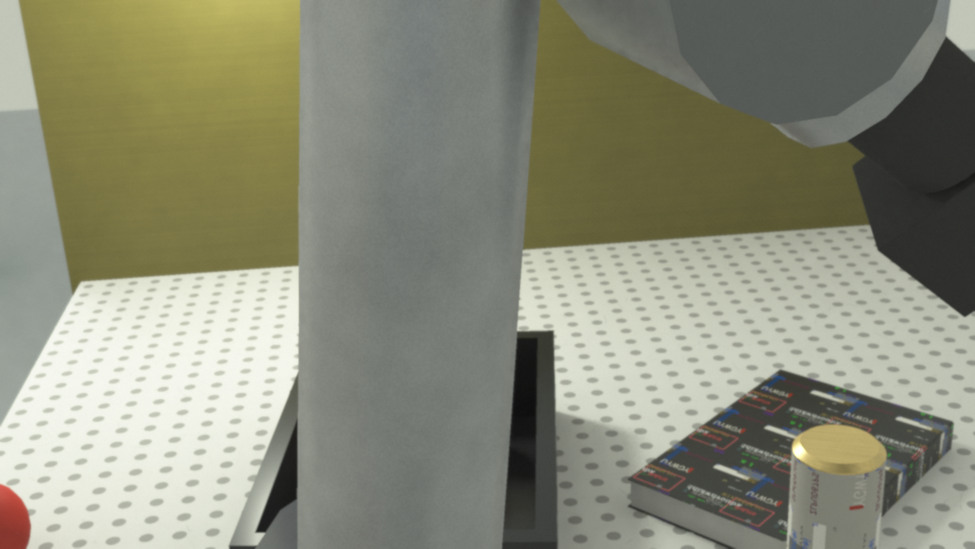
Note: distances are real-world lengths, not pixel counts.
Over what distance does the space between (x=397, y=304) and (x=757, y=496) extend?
0.56 m

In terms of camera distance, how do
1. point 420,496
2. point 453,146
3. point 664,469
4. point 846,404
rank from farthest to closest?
point 846,404, point 664,469, point 420,496, point 453,146

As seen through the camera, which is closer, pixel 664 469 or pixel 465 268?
pixel 465 268

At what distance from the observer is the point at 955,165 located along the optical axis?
465 mm

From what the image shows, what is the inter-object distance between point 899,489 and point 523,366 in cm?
30.5

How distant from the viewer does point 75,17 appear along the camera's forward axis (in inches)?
50.24

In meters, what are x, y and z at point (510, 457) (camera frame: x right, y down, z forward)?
(0.018, 0.144, 0.992)

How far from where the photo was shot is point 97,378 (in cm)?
116.0

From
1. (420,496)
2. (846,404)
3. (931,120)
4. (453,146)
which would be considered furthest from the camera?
(846,404)

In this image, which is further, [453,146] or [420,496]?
[420,496]

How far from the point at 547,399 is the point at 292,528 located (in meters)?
0.45

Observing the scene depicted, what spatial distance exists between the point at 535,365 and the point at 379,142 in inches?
26.38

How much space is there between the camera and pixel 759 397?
102.1cm

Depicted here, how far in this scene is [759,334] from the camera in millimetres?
1185

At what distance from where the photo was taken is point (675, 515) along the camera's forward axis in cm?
90.0

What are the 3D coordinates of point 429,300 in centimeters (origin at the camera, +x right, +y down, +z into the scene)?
(-1.8, 0.8, 39.6)

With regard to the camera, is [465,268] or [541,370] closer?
[465,268]

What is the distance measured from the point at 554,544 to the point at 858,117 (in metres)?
0.40

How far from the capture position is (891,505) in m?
0.91

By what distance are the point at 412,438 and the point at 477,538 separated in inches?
2.06

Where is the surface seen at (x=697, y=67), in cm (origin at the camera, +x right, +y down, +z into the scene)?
(6.4, -6.3, 38.8)

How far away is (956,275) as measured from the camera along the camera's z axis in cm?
50.0

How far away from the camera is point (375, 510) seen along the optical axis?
42.2 cm
